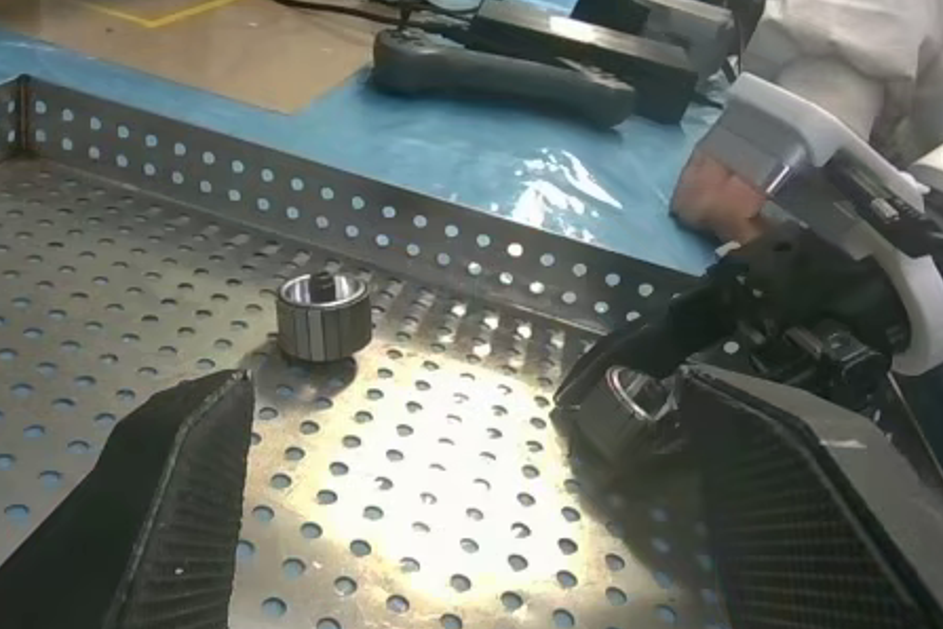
A grasp on the metal roller located at x=323, y=309 requires a jaw opening of about 1.3 in.
From the viewpoint of this photo, the metal roller located at x=323, y=309 is 11.6 in away.
